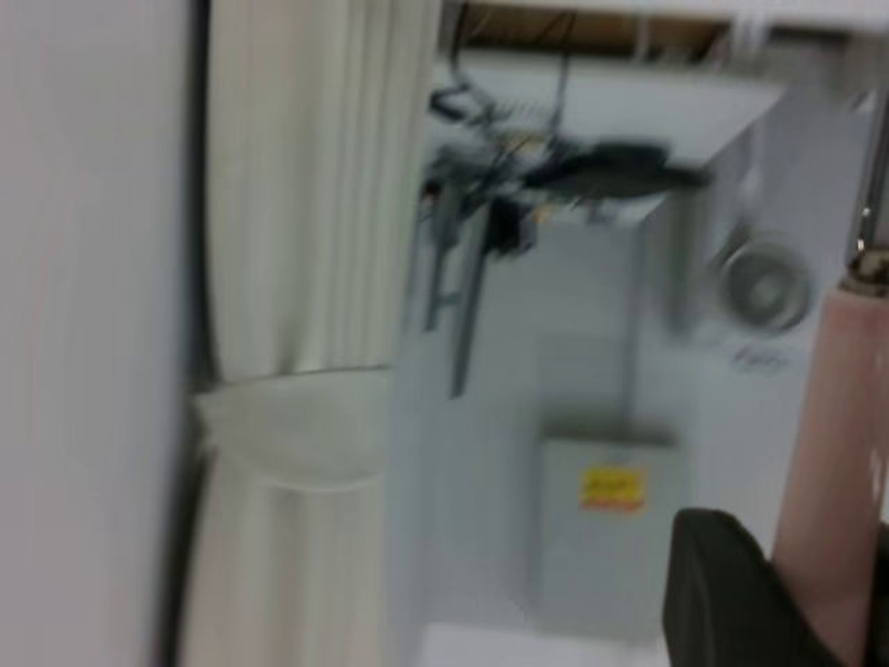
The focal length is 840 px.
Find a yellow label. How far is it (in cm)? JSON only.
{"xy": [611, 487], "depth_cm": 242.2}
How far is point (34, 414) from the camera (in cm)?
40.6
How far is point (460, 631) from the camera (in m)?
2.463
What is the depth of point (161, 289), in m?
0.529
